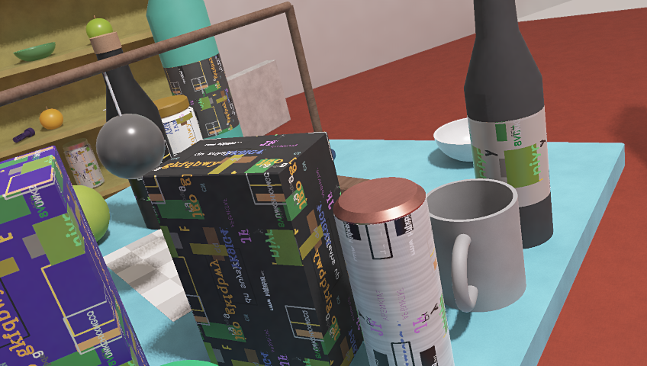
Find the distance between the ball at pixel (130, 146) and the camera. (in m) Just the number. 0.461
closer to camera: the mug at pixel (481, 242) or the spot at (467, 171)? mug at pixel (481, 242)
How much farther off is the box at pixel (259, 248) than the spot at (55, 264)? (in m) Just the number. 0.088
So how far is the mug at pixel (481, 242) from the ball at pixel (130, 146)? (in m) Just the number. 0.286
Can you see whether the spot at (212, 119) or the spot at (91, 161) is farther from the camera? spot at (91, 161)
